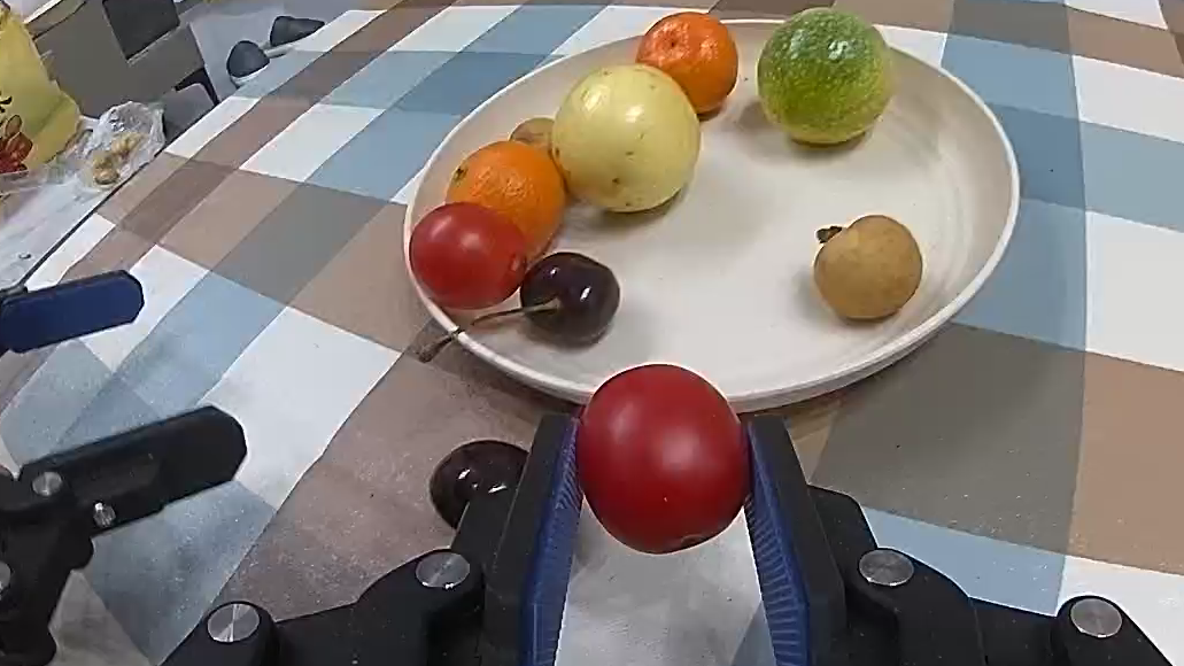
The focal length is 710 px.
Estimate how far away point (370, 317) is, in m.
0.269
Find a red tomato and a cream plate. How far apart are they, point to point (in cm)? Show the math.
Red tomato: at (660, 447), depth ≈ 10.8 cm
Cream plate: at (718, 296), depth ≈ 24.4 cm
Difference across the image ≈ 2.7 cm
Depth difference = 24.4 - 10.8 = 13.6 cm
Distance = √(difference across the image² + depth difference²) = √(2.7² + 13.6²) = 13.9 cm
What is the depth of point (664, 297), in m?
0.248
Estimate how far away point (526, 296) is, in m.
0.225
